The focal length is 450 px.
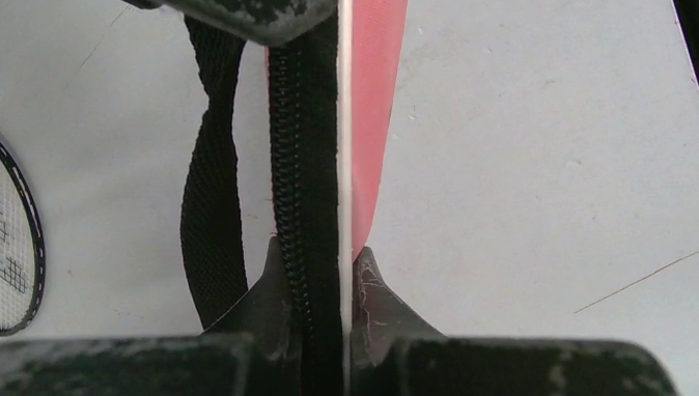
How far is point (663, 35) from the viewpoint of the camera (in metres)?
0.181

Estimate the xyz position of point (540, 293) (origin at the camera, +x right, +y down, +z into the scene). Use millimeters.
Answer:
(98, 49, 230)

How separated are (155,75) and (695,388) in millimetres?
345

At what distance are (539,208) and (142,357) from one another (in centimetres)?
21.4

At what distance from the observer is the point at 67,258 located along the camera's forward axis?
38.2cm

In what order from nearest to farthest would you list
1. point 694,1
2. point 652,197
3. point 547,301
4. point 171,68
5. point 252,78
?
point 694,1, point 652,197, point 547,301, point 252,78, point 171,68

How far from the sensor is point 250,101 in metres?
0.264

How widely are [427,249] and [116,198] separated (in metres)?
0.239

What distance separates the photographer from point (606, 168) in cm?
20.2

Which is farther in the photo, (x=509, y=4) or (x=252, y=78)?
(x=252, y=78)

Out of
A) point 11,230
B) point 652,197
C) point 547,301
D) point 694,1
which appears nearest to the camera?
point 694,1

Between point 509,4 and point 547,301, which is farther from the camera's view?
point 547,301

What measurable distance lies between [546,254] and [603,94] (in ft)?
0.260

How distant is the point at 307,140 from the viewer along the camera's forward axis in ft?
0.248

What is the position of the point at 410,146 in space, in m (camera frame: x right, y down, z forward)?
(0.032, -0.027, 0.235)

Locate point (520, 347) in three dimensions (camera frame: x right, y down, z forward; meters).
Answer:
(0.013, 0.011, 0.034)

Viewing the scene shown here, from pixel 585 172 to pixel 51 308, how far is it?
1.513 ft

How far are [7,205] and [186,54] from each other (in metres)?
0.254

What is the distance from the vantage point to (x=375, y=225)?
25.6 centimetres

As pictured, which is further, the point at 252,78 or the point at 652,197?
the point at 252,78

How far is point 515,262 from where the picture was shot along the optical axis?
0.755 ft

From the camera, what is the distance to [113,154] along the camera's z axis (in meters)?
0.323

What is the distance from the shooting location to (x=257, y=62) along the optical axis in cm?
25.5
